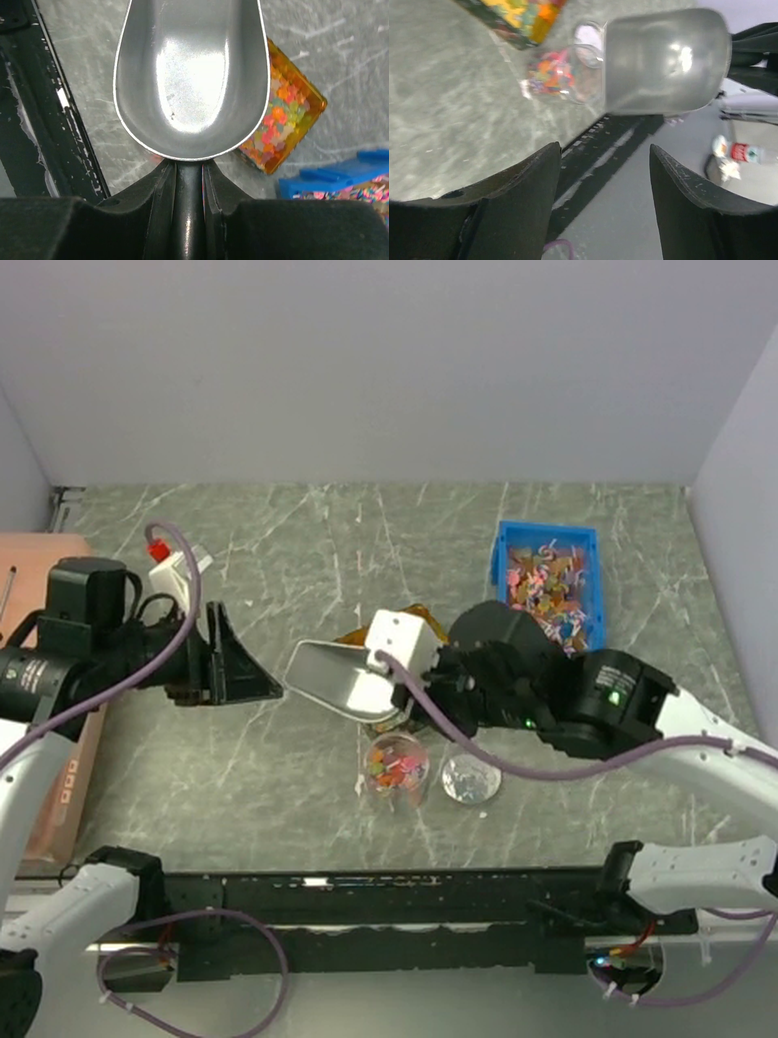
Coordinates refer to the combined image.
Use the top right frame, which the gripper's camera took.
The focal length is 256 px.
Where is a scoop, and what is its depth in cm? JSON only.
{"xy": [666, 58], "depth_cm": 18.5}
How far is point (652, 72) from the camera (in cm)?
18.5
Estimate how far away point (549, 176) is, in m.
0.124
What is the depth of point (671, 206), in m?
0.091
